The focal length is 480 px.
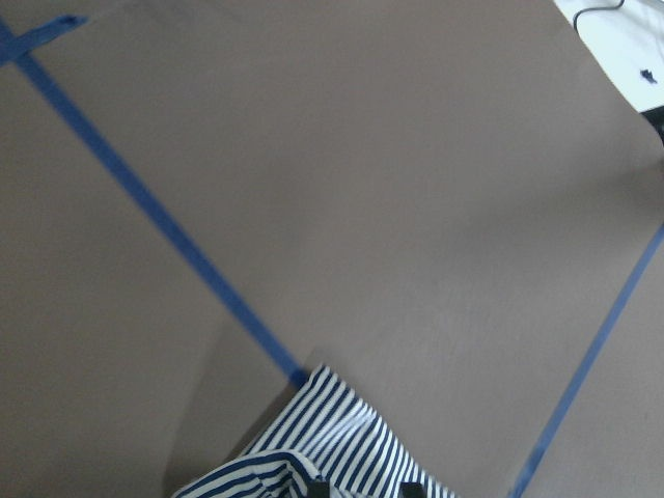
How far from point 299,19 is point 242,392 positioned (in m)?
0.248

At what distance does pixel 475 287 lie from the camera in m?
0.343

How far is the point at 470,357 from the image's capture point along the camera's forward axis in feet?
1.076

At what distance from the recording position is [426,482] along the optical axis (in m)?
0.294

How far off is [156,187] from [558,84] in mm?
355

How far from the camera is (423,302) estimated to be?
324mm

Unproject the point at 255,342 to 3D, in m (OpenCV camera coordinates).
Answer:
(-0.044, 0.052, 0.275)

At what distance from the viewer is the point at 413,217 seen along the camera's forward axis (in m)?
0.336

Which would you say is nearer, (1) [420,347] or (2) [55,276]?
(2) [55,276]

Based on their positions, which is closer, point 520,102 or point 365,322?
point 365,322

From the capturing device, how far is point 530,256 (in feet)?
1.218

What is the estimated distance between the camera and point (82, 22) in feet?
0.894

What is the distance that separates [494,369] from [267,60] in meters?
0.258

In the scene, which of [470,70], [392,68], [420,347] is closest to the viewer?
[420,347]

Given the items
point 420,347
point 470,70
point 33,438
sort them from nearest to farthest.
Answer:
point 33,438
point 420,347
point 470,70

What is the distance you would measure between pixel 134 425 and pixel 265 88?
0.695 feet

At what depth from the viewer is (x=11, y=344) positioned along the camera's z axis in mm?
228

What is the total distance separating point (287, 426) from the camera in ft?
0.885

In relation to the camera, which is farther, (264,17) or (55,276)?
(264,17)

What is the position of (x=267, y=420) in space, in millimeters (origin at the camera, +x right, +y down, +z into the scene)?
(-36, 94, 269)

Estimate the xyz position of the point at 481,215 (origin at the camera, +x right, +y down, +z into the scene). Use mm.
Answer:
(112, -27, 361)

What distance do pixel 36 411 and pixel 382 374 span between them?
18.6 cm

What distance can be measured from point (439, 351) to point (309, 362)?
0.299 feet
